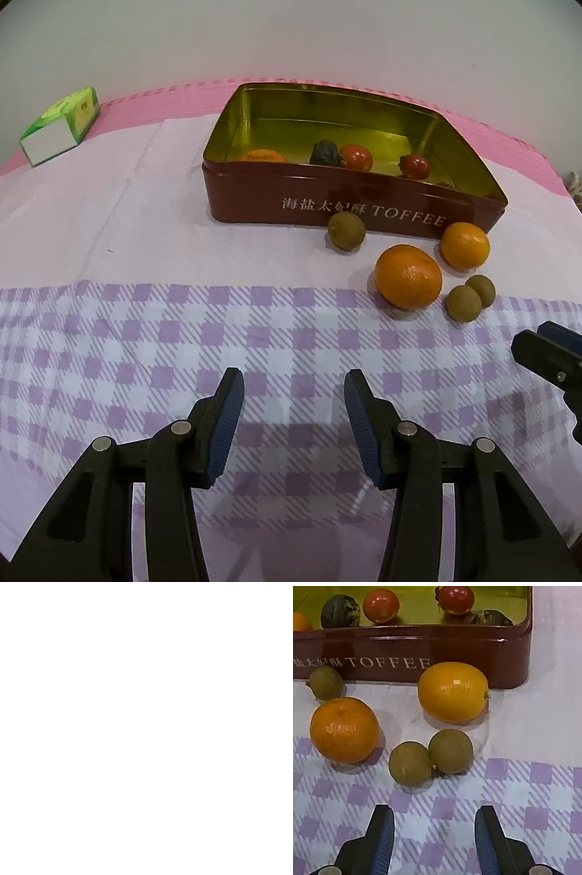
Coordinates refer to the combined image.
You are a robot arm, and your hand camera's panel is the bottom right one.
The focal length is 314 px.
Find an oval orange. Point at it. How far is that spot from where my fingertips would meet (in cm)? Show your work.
Where the fingertips would meet: pixel (434, 820), depth ≈ 12.9 cm
Oval orange: pixel (453, 692), depth ≈ 17.0 cm
Forward = object depth - fingertip depth = 17.0 - 12.9 = 4.1 cm
Right of the fingertips ≈ 1.1 cm
Down from the fingertips ≈ -5.9 cm
Total distance = √(forward² + right² + down²) = √(4.1² + 1.1² + (-5.9)²) = 7.3 cm
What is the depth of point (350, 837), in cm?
16.6
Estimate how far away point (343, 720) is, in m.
0.169
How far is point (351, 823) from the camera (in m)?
0.170
